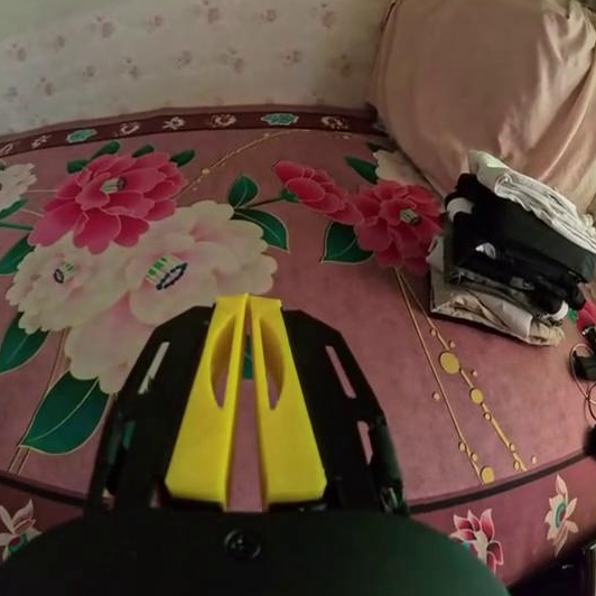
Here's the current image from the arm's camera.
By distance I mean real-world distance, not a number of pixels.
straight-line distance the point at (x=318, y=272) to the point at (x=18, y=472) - 797 mm.
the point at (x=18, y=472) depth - 378 mm.
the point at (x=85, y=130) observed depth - 1266 mm.
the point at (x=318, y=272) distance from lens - 793 mm.
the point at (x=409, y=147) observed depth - 1200 mm.
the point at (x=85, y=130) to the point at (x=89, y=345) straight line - 1360 mm.
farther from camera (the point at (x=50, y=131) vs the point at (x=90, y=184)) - The point at (x=50, y=131).
